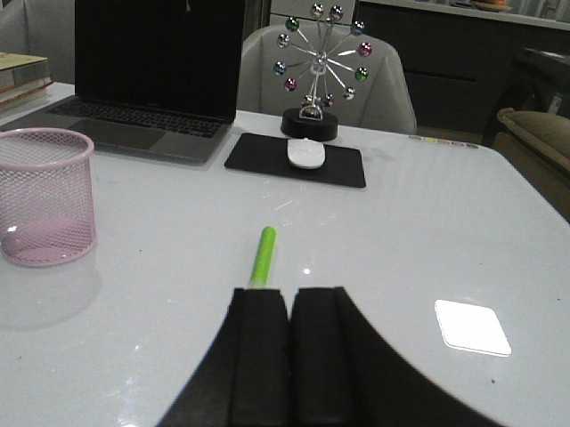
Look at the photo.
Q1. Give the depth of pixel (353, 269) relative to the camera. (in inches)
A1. 17.5

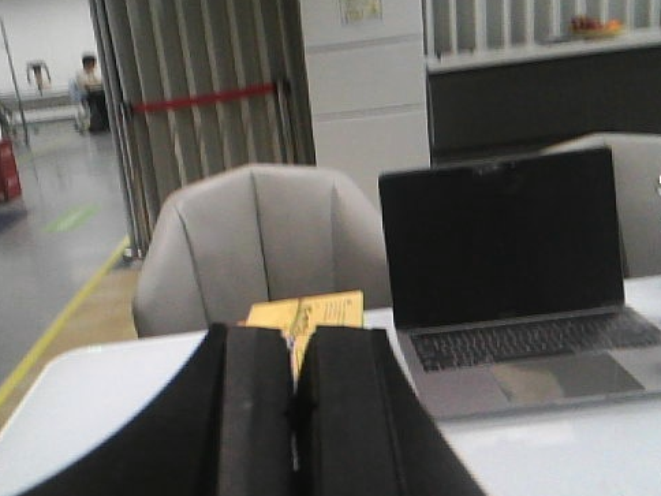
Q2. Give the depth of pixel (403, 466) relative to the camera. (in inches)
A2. 3.2

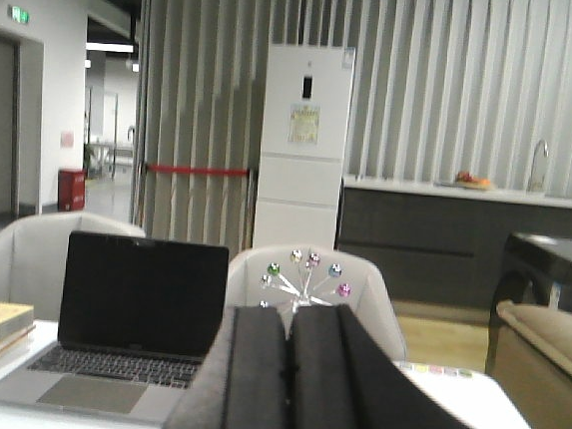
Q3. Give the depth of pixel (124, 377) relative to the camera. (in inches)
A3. 31.1

